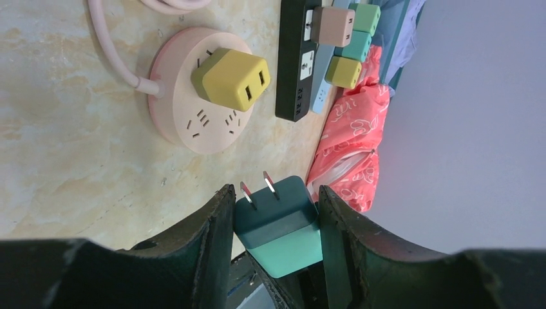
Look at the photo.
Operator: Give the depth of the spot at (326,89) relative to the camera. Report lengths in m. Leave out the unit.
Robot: 0.465
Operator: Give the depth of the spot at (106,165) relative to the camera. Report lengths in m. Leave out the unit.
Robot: 0.204
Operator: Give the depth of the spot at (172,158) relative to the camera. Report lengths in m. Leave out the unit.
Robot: 0.259
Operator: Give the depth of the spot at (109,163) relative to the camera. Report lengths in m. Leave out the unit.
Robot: 0.207
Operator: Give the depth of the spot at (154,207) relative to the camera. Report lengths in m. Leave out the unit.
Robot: 0.260
